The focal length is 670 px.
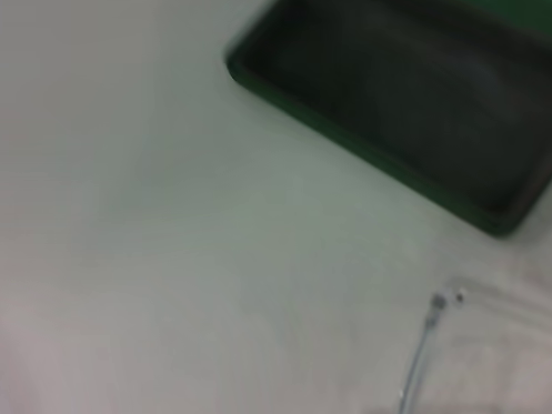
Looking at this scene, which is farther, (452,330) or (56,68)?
(56,68)

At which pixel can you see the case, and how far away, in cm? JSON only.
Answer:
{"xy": [418, 109], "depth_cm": 30.8}

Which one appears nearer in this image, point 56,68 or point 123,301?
point 123,301

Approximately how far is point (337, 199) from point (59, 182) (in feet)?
0.452

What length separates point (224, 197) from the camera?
0.316 m

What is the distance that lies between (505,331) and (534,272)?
0.094 feet

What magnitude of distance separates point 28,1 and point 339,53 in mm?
193

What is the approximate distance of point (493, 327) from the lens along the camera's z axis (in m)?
0.273

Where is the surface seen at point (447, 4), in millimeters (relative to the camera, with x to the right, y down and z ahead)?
(70, -82, 271)

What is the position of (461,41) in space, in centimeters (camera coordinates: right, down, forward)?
(8.4, -7.5, 30.1)

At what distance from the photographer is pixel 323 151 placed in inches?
12.53

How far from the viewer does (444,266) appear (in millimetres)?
286

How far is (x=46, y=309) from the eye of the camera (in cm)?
30.6

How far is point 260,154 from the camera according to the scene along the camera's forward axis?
1.061 ft

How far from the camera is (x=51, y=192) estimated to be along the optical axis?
13.14 inches

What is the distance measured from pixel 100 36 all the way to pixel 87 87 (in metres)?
0.034

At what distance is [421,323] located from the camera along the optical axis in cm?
27.8
